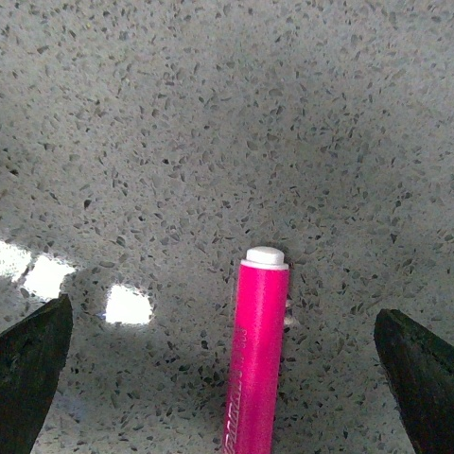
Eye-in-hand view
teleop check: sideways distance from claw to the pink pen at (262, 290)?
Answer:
0.012 m right
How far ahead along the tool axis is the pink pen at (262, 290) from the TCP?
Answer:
0.009 m
